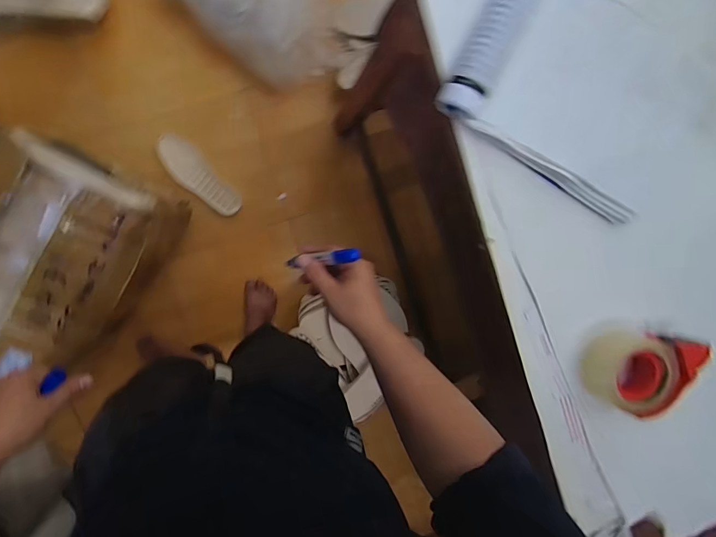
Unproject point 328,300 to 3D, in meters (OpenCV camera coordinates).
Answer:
(-0.036, 0.039, 0.485)

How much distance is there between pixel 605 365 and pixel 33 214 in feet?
3.219

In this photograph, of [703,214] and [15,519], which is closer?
[703,214]

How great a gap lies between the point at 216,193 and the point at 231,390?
76.5 centimetres

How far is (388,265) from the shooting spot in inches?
48.79

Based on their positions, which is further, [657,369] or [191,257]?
[191,257]

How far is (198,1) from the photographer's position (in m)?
0.986

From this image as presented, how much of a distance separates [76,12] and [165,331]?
837 millimetres

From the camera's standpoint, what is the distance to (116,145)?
3.755 ft

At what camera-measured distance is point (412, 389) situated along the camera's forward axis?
1.463ft

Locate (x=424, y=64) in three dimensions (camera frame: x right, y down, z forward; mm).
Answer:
(84, -263, 536)

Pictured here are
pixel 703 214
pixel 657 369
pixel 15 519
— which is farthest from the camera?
pixel 15 519

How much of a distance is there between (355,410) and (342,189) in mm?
622

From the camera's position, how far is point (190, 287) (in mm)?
1155

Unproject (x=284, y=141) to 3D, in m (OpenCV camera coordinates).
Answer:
(-0.217, -0.371, 1.173)

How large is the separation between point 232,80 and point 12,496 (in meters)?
1.367

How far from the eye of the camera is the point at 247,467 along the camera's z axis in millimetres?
505

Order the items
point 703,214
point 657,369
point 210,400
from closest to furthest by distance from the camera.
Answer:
point 210,400, point 657,369, point 703,214

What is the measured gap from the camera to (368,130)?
1.063 metres

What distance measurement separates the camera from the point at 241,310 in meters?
1.198

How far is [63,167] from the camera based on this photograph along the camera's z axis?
2.279 ft

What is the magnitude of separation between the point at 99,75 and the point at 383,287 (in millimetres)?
974
